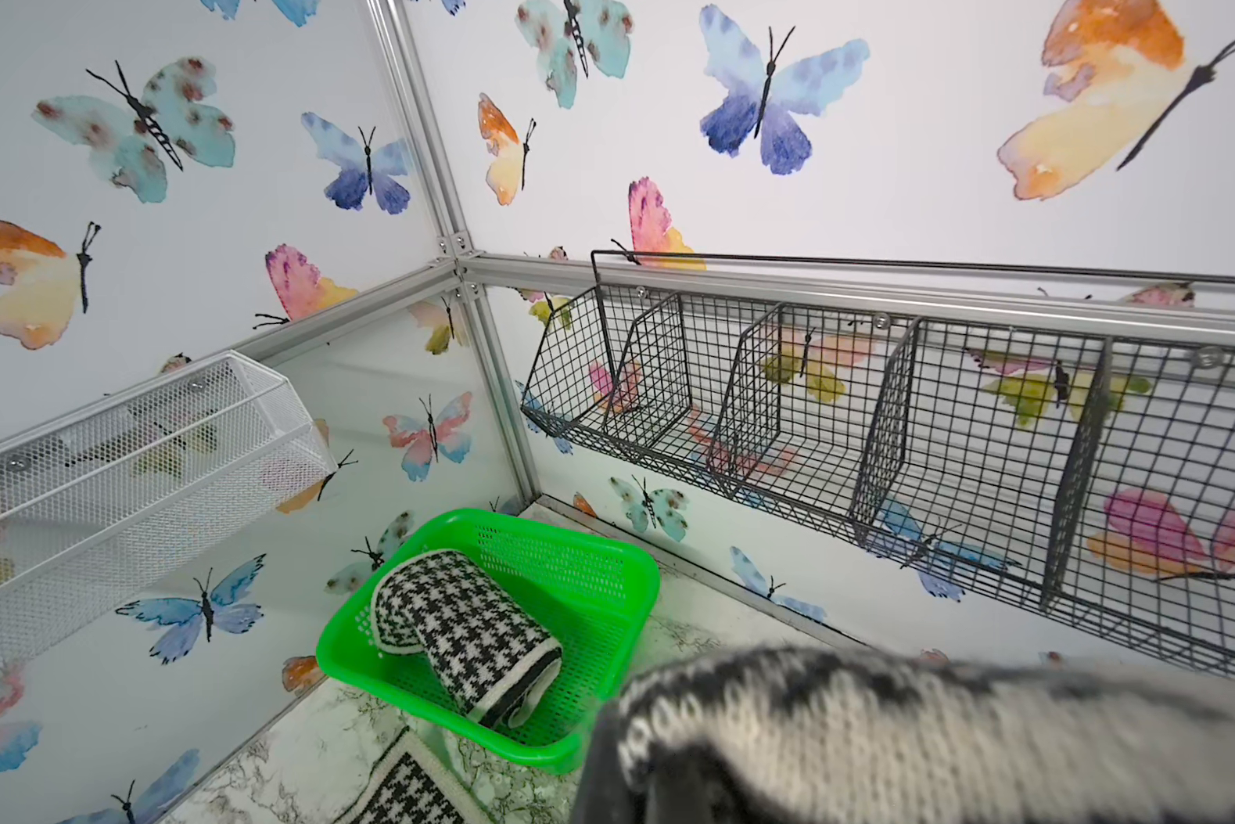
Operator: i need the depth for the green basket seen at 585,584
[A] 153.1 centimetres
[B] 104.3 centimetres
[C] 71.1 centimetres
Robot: [C]
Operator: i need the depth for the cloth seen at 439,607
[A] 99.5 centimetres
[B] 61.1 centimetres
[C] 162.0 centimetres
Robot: [B]
